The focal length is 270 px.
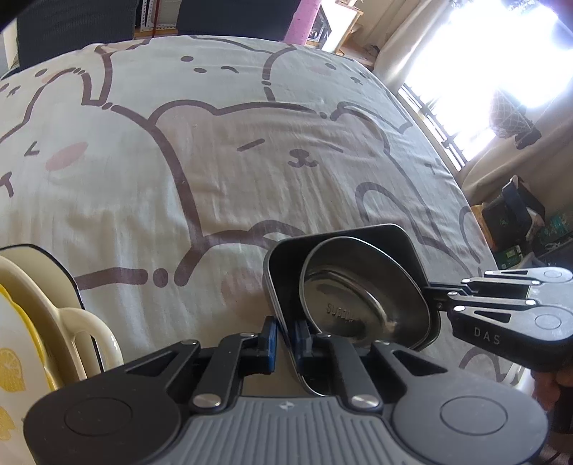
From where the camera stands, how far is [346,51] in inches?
73.73

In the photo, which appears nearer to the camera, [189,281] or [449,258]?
[189,281]

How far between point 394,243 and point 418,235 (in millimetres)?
122

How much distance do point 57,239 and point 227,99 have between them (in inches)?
9.72

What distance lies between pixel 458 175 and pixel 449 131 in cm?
51.4

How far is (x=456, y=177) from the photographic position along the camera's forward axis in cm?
184.9

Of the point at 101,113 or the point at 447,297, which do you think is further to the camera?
the point at 101,113

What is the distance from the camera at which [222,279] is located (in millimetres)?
200

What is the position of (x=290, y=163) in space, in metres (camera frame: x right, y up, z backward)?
(0.006, 0.104, -0.270)

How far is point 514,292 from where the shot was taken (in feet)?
0.491

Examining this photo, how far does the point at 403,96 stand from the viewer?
2125mm

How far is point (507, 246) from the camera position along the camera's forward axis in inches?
51.40

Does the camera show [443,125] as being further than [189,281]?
Yes

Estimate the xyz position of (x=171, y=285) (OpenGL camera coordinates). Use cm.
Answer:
(-8.3, -1.8, -18.4)

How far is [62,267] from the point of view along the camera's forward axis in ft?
0.397

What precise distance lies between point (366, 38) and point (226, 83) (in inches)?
114.47

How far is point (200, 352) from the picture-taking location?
91mm

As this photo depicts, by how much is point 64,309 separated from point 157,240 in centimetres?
10.2

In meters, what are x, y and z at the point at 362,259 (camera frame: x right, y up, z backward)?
(0.057, 0.001, -0.193)

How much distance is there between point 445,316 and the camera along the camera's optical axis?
0.268m

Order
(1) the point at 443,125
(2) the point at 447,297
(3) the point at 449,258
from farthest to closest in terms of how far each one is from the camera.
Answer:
(1) the point at 443,125
(3) the point at 449,258
(2) the point at 447,297

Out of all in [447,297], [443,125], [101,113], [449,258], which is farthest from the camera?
[443,125]

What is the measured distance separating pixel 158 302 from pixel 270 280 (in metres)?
0.086
